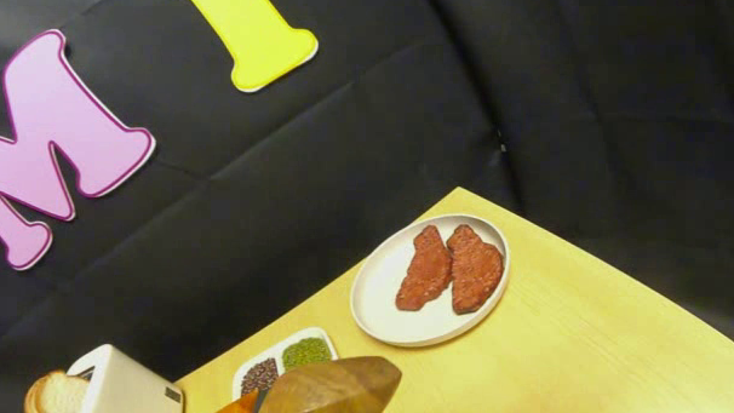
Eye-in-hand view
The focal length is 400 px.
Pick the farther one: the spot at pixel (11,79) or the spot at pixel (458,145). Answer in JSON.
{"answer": "spot at pixel (458,145)"}
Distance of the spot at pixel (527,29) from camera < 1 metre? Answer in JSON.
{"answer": true}
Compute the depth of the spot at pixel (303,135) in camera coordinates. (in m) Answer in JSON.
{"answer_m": 0.621}
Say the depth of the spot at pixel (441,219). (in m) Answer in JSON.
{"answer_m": 0.515}
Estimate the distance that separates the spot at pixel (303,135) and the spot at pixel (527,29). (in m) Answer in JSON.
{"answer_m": 0.491}
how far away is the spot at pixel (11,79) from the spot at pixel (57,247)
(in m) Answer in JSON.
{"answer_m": 0.326}
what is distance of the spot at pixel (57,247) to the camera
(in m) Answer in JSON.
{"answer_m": 0.463}
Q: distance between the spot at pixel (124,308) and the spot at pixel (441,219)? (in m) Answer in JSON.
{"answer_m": 0.529}
